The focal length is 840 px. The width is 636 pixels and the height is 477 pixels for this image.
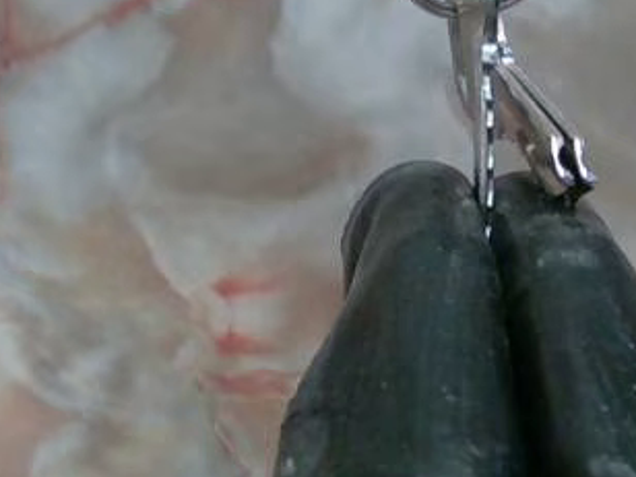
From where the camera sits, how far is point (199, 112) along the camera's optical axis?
230 millimetres

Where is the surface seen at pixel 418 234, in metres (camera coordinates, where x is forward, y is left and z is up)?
(0.075, -0.009, 0.000)

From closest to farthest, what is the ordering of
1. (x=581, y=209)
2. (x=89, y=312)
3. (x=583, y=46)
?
(x=581, y=209)
(x=583, y=46)
(x=89, y=312)

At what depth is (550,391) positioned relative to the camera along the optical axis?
6.1 cm

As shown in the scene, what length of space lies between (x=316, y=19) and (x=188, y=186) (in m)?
0.063

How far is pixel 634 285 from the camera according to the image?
0.069m

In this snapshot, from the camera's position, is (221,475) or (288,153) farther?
(221,475)

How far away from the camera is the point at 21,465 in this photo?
0.306 metres

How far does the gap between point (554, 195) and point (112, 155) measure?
0.176 metres

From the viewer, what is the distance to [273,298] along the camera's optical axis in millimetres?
266

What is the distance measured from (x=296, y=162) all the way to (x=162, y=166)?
3.8cm

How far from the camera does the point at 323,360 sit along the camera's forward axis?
67 mm

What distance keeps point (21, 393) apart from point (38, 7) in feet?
0.437

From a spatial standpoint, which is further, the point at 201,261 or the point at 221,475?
the point at 221,475

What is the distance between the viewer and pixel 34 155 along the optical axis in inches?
9.33

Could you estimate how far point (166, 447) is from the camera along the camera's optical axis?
0.988 feet

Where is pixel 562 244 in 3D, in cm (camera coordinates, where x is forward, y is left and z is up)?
(7.2, -2.2, -0.1)

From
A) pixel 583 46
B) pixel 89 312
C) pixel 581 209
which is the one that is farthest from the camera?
pixel 89 312

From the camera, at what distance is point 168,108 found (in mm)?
229

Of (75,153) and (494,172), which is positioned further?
(75,153)

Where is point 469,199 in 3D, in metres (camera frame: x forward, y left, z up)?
(0.085, -0.016, 0.004)

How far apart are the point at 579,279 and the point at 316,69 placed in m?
0.164

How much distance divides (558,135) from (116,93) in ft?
0.537
